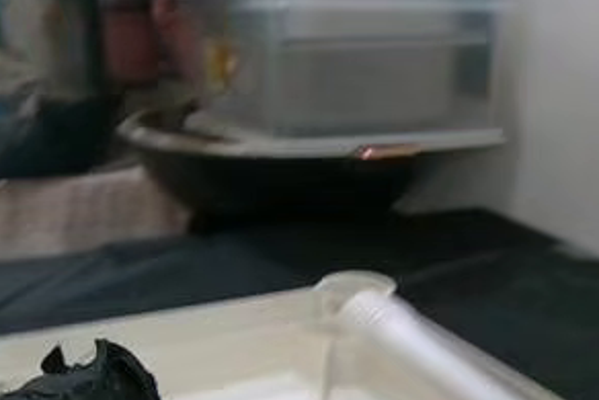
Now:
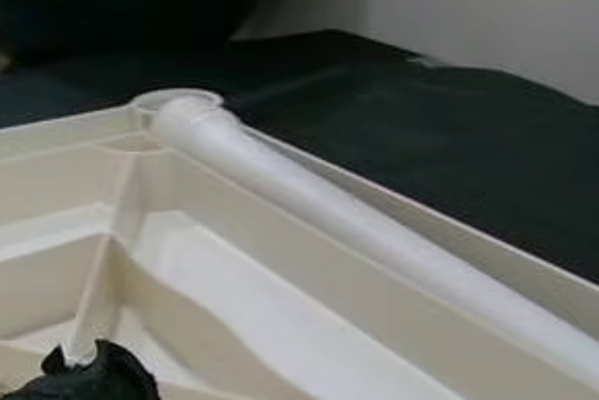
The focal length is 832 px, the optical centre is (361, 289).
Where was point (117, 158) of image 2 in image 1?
[316, 345]
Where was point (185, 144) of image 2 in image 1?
[372, 336]
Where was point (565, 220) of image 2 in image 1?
out of view
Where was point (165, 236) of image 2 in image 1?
out of view
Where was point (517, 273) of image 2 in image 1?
out of view
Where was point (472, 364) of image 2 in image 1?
out of view
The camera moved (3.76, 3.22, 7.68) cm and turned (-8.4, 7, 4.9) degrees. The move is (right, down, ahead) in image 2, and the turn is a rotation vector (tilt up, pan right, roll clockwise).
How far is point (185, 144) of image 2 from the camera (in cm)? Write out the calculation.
In image 1: (372, 336)
Lens distortion: small
With the camera's turn undone = (372, 336) rotated by (8.4, -7, -4.9) degrees = (269, 217)
Shift in x = 269 - 185 = 84 px
Pixels from centre = 269 - 361 = -92 px
Depth = (focal length * move right - pixels from centre * move ahead) / shift = (832 * 3.76 - (-92) * 7.68) / 84 = (3128.32 - (-706.56)) / 84 = 3834.88 / 84 = 45.7 cm
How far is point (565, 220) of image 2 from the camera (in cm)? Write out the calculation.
In image 1: out of view, so can't triangulate
Depth by eye ~ 46.1 cm
